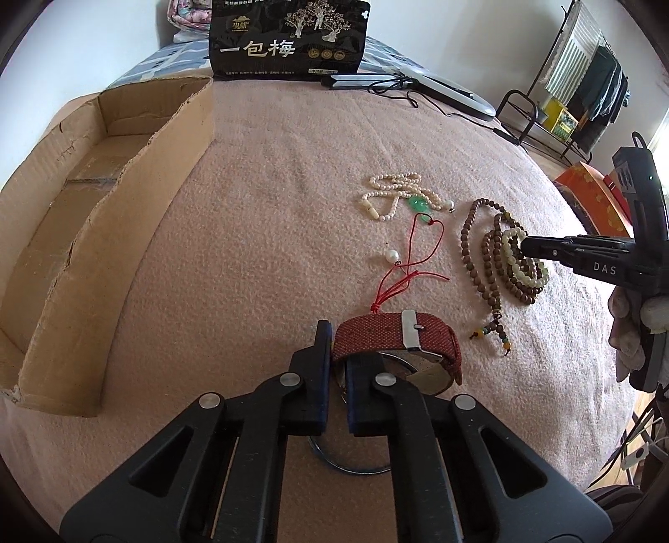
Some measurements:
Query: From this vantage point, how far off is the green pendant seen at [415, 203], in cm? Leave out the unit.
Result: 21
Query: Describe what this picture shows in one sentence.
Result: A black gripper holds a watch with a red strap above a pinkish-beige blanket where beaded jewelry and an open cardboard box lie, with a black snack bag and a second hand-held device nearby.
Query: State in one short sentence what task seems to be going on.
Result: Someone seems to be picking up jewelry and a watch from a bed, perhaps to put them in a box.
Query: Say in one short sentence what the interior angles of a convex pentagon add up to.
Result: The interior angles of a convex pentagon add up to 540 degrees.
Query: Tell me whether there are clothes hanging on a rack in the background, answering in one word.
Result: Yes
